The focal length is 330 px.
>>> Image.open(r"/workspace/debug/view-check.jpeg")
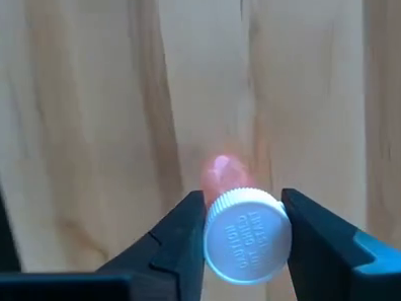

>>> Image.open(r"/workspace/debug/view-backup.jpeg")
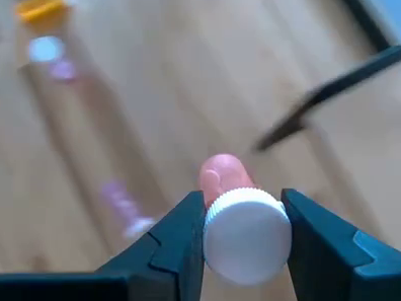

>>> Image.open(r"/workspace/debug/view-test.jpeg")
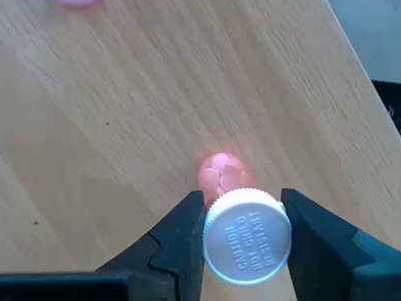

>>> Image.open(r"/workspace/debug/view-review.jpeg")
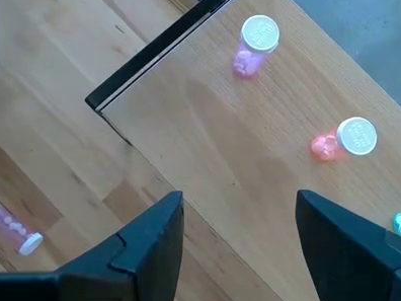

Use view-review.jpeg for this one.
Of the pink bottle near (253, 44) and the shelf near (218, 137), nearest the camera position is the pink bottle.
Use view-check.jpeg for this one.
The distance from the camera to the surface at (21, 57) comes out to sixteen centimetres.
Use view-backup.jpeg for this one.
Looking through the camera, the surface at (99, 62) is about forty centimetres away.
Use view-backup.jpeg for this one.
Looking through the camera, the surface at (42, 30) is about forty-one centimetres away.
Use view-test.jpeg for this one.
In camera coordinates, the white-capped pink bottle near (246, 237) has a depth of nine centimetres.
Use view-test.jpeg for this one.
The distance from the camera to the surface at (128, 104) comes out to fourteen centimetres.
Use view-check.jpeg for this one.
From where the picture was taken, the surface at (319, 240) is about seven centimetres away.
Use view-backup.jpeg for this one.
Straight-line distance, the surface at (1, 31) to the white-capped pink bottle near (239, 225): forty-three centimetres.
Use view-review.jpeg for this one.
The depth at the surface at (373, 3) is one hundred forty-two centimetres.
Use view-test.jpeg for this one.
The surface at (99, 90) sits fourteen centimetres from the camera.
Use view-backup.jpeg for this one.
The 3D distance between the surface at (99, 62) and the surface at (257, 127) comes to twenty-one centimetres.
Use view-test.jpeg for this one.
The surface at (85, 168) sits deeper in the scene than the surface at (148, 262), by eight centimetres.
